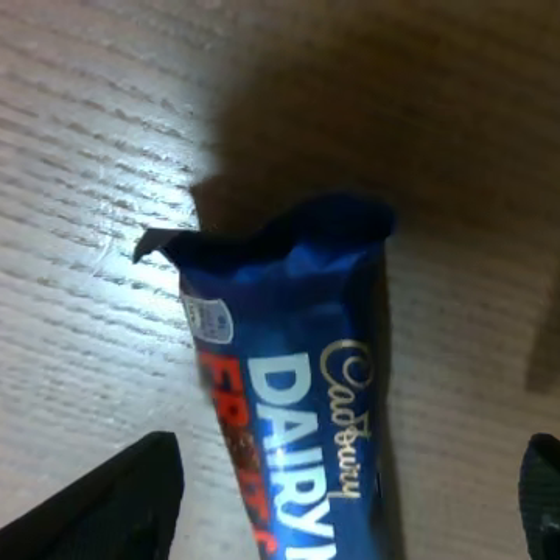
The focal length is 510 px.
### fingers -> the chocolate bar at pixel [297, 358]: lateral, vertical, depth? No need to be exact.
left 1 centimeter, up 3 centimeters and back 1 centimeter

